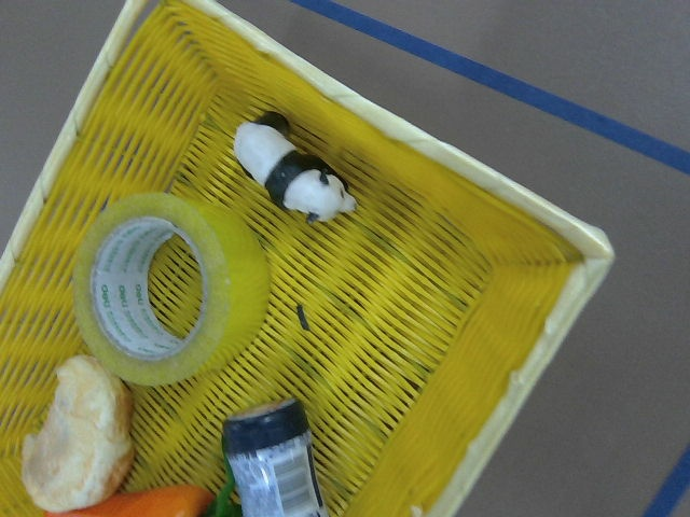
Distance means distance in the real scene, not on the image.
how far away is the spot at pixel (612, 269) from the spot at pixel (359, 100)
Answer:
16.1 cm.
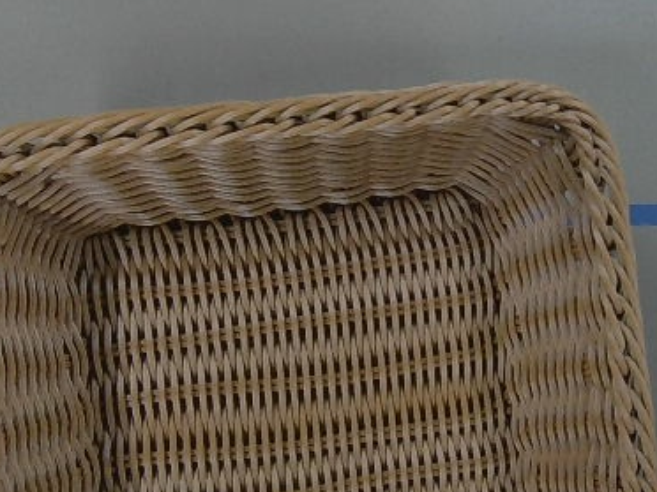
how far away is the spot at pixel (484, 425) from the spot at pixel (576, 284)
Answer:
7.8 cm.
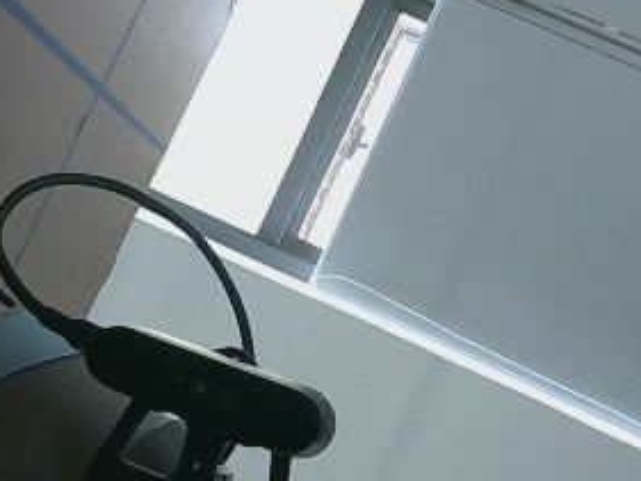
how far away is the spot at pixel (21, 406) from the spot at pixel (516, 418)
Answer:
202.8 cm.
